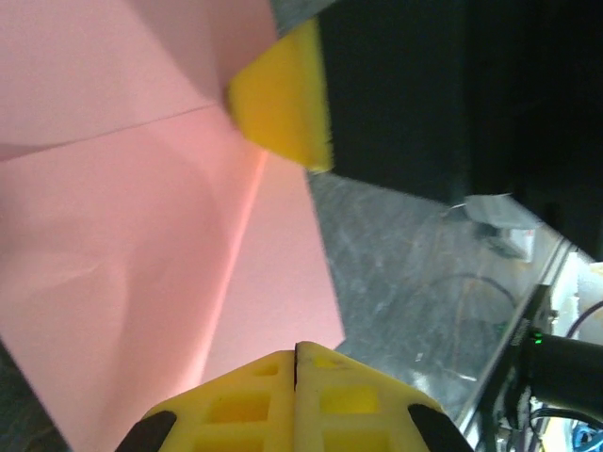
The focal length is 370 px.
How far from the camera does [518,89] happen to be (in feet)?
0.268

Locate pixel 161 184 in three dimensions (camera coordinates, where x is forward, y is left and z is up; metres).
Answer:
(0.097, 0.036, 0.011)

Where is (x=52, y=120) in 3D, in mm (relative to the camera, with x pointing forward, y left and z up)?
(79, 53, 23)

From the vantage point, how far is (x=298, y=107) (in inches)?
3.48

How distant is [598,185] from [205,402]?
8.0 cm

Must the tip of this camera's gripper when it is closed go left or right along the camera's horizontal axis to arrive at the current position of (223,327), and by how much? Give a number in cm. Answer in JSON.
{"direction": "left", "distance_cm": 2.4}

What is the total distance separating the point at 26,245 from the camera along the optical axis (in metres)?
0.077

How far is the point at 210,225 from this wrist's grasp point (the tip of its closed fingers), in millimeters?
46

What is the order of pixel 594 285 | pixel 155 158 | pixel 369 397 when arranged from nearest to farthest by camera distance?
pixel 369 397 < pixel 155 158 < pixel 594 285

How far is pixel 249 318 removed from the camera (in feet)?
0.394

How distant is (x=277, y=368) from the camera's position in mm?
79

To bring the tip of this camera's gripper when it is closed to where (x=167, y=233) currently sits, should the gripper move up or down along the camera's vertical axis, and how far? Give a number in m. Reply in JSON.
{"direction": "up", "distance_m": 0.033}

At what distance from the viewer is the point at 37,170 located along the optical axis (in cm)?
7.8

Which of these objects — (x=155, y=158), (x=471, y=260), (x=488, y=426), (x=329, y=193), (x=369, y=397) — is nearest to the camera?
(x=369, y=397)

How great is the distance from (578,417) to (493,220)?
0.676 feet

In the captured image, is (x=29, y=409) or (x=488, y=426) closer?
(x=29, y=409)

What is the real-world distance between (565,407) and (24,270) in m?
0.393

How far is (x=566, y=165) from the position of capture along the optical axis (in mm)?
73

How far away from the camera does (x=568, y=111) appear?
0.243ft

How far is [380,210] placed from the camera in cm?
17.2

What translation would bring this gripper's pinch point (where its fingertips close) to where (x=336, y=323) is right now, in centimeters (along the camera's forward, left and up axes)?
(6.0, -1.5, -0.5)

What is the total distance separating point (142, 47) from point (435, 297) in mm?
197

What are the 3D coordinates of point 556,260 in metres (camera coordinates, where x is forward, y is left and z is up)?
(0.473, -0.335, -0.043)

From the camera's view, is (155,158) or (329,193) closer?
(155,158)

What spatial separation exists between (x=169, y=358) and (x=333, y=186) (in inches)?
3.35

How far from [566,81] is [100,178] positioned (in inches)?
4.05

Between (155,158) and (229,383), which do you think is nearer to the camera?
(229,383)
